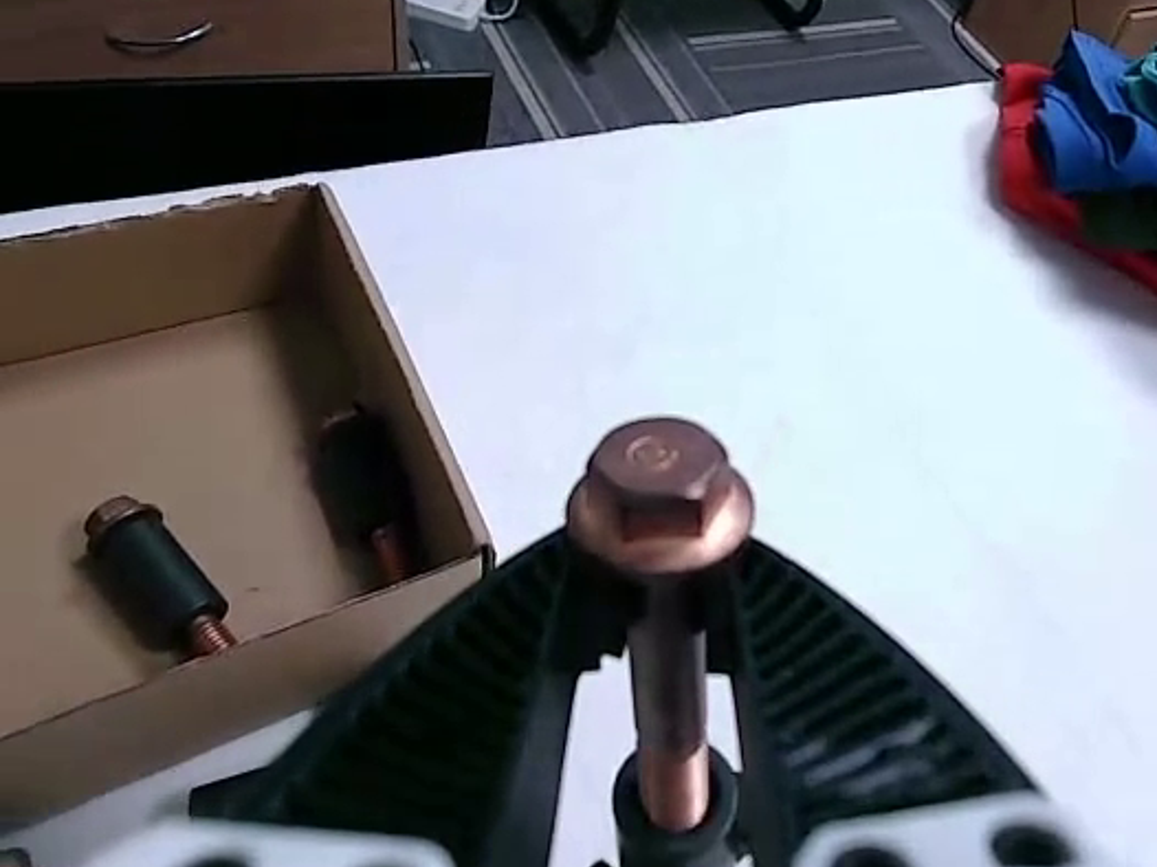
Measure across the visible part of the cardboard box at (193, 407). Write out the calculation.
Real span ≈ 15.9 cm
Endpoints: (157, 217), (254, 727)
Span in pixels = √((254 − 157)² + (727 − 217)²) = 519 px
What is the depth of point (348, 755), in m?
0.088
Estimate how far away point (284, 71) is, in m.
1.142
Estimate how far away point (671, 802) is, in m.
0.143
